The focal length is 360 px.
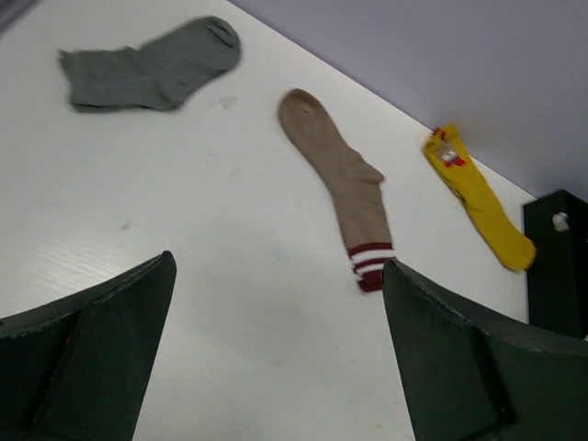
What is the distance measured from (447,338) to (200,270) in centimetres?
34.4

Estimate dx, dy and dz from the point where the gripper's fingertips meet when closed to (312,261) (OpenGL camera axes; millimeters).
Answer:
(32, -31, -308)

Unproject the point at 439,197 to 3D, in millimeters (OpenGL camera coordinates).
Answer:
(241, 42, -588)

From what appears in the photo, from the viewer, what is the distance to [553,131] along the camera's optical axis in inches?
22.44

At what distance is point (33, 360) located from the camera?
0.226 feet

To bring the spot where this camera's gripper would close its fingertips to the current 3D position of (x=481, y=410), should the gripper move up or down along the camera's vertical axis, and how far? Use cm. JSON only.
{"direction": "down", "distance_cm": 2.0}

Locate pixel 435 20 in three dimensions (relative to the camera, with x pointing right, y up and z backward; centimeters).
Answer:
(19.2, 27.3, -48.1)

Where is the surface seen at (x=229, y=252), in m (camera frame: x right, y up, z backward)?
(-0.074, -0.034, -0.420)

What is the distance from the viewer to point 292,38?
0.571 metres

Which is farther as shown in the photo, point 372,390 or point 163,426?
point 372,390

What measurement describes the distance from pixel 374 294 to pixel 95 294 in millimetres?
419

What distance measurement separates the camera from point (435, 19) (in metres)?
0.479

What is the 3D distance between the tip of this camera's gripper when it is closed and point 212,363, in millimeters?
269

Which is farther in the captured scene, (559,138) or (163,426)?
(559,138)

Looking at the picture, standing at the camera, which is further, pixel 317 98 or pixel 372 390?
pixel 317 98

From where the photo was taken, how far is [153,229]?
395mm

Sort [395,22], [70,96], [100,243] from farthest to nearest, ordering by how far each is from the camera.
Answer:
[395,22]
[70,96]
[100,243]

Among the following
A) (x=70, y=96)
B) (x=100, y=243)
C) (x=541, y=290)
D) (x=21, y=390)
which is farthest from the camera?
(x=541, y=290)

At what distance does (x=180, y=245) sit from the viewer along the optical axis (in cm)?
40.0

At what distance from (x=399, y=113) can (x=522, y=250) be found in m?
0.313

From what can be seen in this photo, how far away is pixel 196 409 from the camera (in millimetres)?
353

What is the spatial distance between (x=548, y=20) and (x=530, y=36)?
23mm

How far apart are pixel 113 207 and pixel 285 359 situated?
253 millimetres

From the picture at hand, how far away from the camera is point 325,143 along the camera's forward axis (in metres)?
0.521

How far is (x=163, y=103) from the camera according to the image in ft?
1.454

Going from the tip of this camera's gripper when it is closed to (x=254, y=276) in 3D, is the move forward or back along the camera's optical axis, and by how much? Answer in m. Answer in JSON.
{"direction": "forward", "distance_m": 0.273}

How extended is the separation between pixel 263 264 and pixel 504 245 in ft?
1.399
